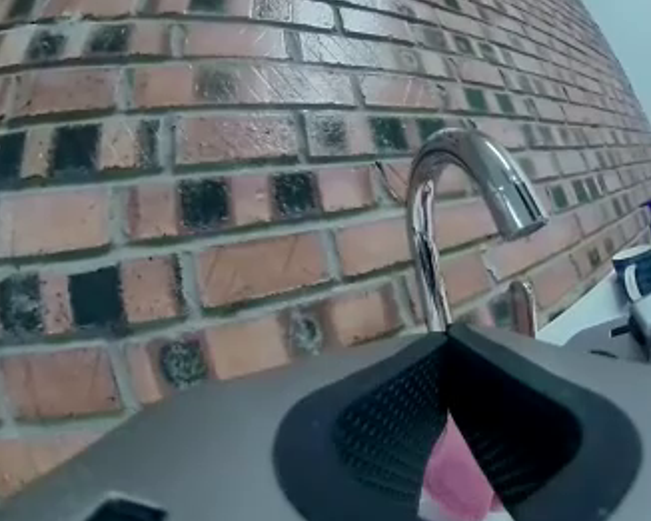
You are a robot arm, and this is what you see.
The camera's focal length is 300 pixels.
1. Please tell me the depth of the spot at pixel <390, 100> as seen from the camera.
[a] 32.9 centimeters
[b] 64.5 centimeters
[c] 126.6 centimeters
a
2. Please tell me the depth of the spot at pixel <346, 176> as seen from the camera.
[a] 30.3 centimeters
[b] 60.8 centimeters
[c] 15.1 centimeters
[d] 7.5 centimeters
a
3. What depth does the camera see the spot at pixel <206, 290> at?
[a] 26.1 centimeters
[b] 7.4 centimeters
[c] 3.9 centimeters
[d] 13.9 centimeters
a
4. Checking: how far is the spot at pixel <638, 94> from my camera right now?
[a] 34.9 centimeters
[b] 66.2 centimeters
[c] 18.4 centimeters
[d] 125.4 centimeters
b
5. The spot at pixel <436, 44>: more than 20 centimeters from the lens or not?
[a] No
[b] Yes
b
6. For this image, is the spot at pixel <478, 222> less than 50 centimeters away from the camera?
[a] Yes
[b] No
a
